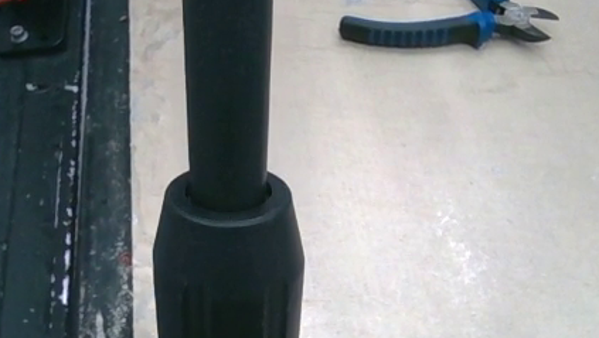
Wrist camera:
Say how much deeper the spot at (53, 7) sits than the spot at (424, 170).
Approximately 8.6 cm

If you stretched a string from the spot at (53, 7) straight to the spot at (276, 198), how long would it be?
Approximately 47.3 cm

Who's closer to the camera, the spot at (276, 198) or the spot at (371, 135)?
The spot at (276, 198)

